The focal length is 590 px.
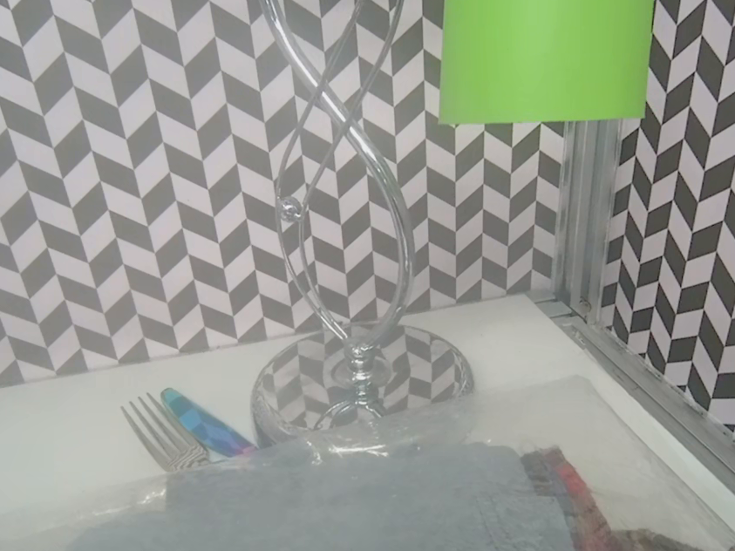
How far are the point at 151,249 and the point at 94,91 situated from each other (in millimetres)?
121

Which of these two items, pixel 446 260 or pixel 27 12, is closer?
pixel 27 12

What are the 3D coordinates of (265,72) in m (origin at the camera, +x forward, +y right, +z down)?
(0.458, -0.080, -0.143)

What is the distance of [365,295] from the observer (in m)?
0.542

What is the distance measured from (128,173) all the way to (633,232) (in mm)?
410

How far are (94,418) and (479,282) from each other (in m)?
0.354

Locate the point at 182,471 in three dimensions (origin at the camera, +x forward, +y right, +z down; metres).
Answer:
(0.339, -0.113, 0.112)

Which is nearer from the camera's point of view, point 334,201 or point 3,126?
point 3,126

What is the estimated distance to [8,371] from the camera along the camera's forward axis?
1.567 feet

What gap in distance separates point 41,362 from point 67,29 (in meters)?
0.255

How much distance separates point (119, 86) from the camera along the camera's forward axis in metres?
0.431

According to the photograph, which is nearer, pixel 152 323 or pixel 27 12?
pixel 27 12

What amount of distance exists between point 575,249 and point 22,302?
1.607 feet

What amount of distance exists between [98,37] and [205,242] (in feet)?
0.533

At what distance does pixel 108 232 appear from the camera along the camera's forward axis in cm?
46.2

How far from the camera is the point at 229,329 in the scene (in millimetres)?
527

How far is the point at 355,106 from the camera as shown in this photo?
18.17 inches

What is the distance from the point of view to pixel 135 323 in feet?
1.634

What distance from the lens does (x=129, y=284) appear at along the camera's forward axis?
48.4 centimetres

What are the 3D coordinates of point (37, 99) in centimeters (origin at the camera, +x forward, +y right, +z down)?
(41.8, -24.3, -11.9)

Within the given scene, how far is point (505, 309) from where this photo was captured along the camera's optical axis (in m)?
0.555
